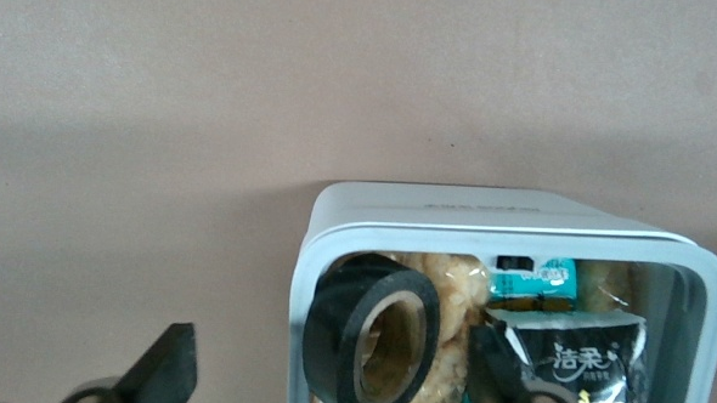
The range from the camera to the teal packet located at (537, 277) is 18.7 centimeters.
In gripper coordinates, the offset from the fingertips to the pale crumpled wrapper located at (449, 301) is 4.3 centimeters to the right, 1.5 centimeters up and 1.3 centimeters forward.
Along the camera's viewing axis, the black shiny wrapper located at (576, 358) is 16.1 centimeters out.
The lateral offset of the black shiny wrapper located at (576, 358) from the gripper fingertips is 8.5 centimeters to the right.
Before approaching the teal packet located at (537, 277), the arm must first move 8.1 centimeters to the right and 2.1 centimeters up.
